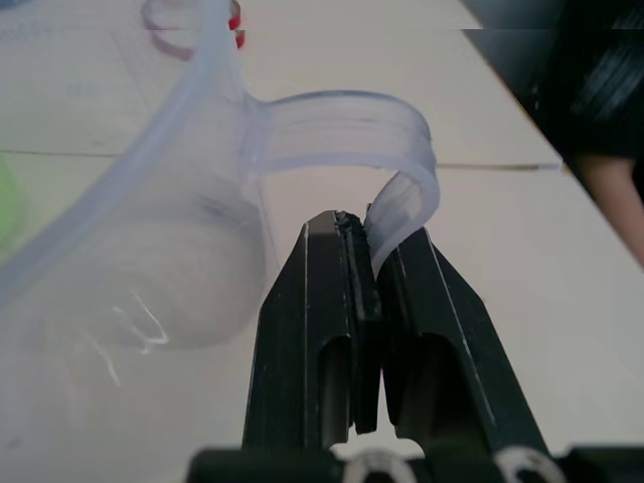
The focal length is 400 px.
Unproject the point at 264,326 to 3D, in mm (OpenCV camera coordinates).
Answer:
(-9, 14, 61)

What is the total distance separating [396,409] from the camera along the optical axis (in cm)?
6.6

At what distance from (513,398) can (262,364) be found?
38 mm

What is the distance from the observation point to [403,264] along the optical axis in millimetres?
66

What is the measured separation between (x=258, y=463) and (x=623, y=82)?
784mm

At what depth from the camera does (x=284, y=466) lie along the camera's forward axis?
2.02 inches

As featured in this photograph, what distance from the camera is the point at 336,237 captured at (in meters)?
0.07

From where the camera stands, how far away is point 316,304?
6.1cm

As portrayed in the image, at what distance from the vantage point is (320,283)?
2.51 inches

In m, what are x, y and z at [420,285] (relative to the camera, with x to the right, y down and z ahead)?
(0.016, 0.007, 0.063)

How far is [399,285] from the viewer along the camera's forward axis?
6.3 cm

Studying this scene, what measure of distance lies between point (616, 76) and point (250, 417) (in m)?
0.79

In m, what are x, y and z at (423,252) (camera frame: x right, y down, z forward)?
(0.018, 0.002, 0.069)

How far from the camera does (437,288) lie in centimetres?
6.4

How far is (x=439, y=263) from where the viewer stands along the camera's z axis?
6.8cm
